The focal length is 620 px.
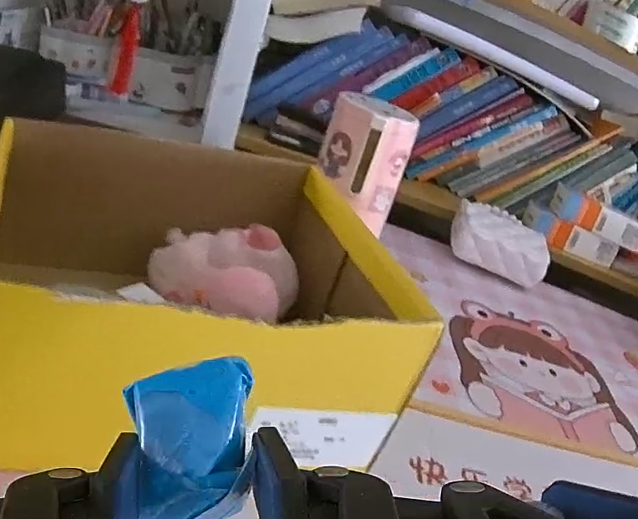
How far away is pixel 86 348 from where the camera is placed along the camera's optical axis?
0.825 feet

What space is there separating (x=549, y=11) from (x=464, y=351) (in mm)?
436

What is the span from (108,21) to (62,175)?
0.546 metres

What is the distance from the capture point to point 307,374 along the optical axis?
0.304 metres

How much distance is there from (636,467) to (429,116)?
51.9 cm

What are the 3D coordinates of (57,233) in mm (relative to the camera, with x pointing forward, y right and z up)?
(436, -194, 21)

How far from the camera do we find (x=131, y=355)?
0.856 feet

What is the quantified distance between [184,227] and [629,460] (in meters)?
0.435

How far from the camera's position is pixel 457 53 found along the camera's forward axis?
2.590ft

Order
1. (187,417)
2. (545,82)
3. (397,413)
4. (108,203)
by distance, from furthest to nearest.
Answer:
(545,82) > (108,203) > (397,413) > (187,417)

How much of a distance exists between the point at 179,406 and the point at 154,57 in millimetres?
834

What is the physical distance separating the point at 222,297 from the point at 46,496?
289 mm

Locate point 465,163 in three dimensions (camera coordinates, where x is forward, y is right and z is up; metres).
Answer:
(0.849, 0.207, 0.133)

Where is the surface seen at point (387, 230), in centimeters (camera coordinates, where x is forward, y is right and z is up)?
(76.2, 8.4, 3.6)

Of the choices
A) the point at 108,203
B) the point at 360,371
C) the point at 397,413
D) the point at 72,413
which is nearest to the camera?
the point at 72,413

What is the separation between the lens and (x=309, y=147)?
795 mm

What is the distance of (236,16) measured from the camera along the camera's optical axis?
0.692 m

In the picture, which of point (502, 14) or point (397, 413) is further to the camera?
point (502, 14)

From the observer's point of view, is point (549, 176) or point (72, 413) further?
point (549, 176)

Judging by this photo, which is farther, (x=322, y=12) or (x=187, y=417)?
(x=322, y=12)

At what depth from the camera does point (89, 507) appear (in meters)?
0.089

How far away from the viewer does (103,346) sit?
25.4 cm

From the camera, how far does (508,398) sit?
0.515 meters
